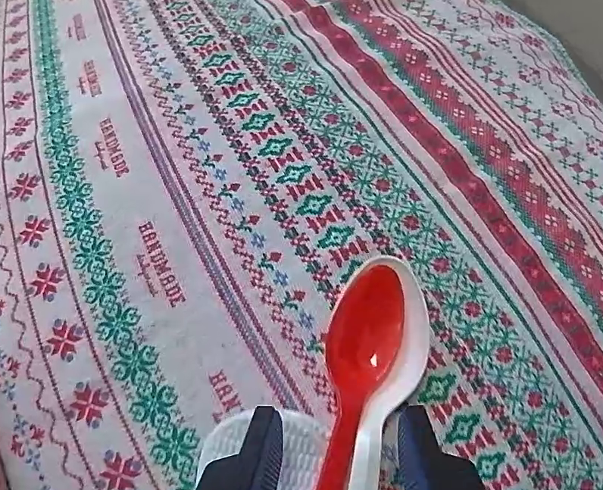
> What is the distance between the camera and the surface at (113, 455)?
Approximately 15 centimetres.
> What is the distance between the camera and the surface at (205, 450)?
Approximately 14 centimetres.
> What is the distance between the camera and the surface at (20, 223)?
Approximately 19 centimetres.
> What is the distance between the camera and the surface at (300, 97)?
Approximately 23 centimetres.
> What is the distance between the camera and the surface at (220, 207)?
Approximately 20 centimetres.
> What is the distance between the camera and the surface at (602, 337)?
Approximately 17 centimetres.
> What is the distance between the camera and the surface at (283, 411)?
The camera is 14 centimetres from the surface at (283, 411).
